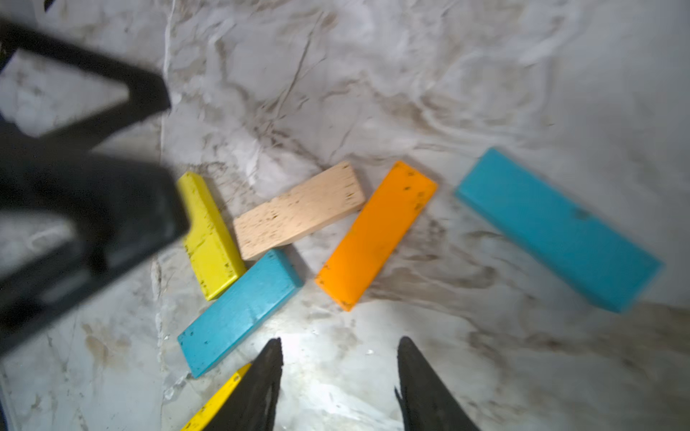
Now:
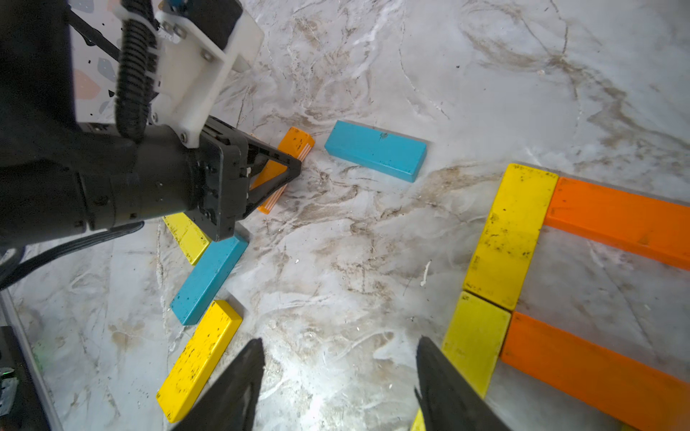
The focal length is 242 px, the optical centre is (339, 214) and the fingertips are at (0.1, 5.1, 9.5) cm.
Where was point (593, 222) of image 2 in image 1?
out of view
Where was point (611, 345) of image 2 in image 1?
out of view
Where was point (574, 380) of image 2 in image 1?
out of view
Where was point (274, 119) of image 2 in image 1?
[361, 90]
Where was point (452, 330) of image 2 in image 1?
out of view
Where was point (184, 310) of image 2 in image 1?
[200, 358]
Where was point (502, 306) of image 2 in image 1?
out of view
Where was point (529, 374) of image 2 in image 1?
out of view
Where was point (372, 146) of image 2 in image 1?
[557, 229]
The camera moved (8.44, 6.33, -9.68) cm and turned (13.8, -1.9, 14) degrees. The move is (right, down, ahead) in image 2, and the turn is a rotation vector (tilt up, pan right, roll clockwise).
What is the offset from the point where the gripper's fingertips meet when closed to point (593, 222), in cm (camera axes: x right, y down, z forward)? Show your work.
Match in image 1: out of view, so can't triangulate
Depth ≈ 14.5 cm
Right of the camera = (x - centre x) · depth / focal length = (593 - 339) · 14.5 / 242 = 15.2 cm
Down from the camera = (y - centre y) · depth / focal length = (222 - 214) · 14.5 / 242 = 0.5 cm
From the fingertips = (right, down, depth) - fingertips = (15.2, 0.5, 14.5) - (0.1, 5.1, 9.5) = (15.1, -4.6, 5.0) cm
Would closing now pinch that exact spot? no
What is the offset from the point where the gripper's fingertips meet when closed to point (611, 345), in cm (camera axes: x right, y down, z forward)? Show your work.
Match in image 1: out of view, so can't triangulate
Depth ≈ 13.7 cm
Right of the camera ≈ 15.4 cm
Down from the camera ≈ 7.0 cm
From the fingertips = (right, down, depth) - fingertips = (15.4, 7.0, 13.7) - (0.1, 5.1, 9.5) = (15.3, 1.9, 4.2) cm
Would closing now pinch that exact spot? no
